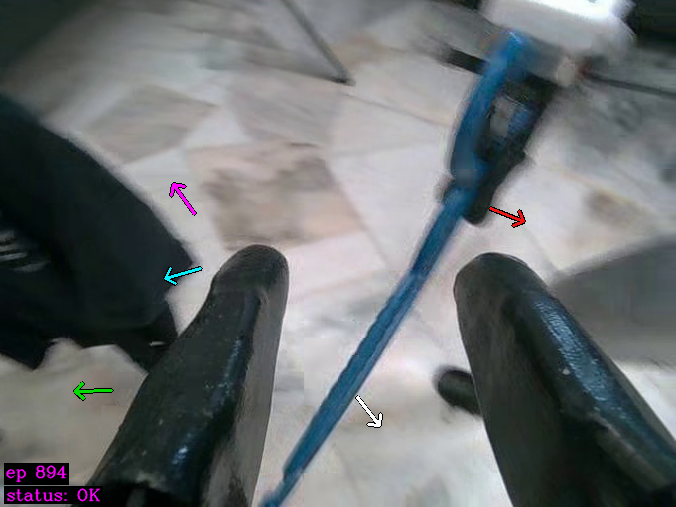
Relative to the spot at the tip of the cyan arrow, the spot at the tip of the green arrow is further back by 0.501 meters.
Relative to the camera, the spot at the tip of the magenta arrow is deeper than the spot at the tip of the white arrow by 0.259 meters.
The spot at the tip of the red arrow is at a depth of 0.963 meters.
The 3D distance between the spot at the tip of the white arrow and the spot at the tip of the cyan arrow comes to 0.560 meters.
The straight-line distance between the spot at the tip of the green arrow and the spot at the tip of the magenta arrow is 0.502 meters.
